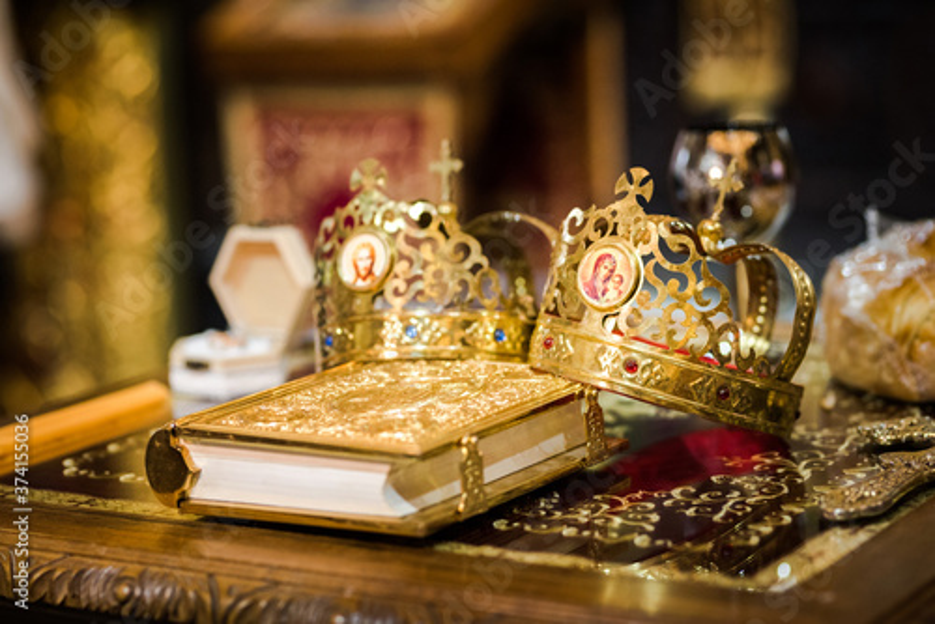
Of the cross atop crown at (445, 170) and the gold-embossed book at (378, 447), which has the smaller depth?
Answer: gold-embossed book
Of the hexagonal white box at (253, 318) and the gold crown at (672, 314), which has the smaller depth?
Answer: gold crown
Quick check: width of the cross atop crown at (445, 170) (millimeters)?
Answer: 25
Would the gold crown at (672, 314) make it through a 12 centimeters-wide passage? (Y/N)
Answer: N
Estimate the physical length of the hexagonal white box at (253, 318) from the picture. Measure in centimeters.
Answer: 17
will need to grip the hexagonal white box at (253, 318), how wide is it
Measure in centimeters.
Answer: 10
